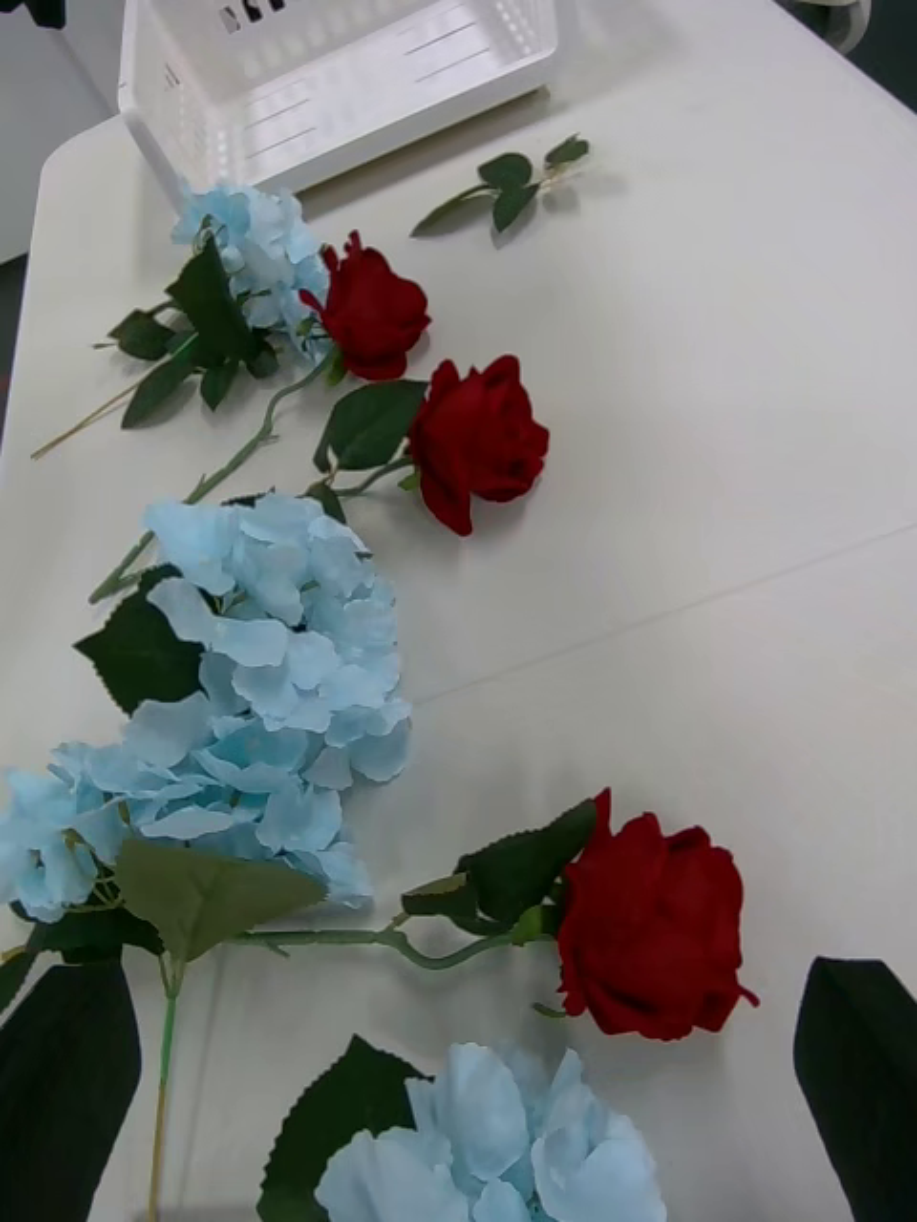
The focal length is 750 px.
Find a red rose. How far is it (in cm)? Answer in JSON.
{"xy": [648, 930], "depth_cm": 24.9}
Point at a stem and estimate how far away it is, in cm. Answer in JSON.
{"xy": [266, 434], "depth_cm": 53.0}
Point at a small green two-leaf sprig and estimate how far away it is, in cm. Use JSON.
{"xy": [511, 184], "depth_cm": 58.0}
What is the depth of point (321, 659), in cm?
33.9
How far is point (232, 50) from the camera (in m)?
0.75
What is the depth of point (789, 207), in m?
0.49
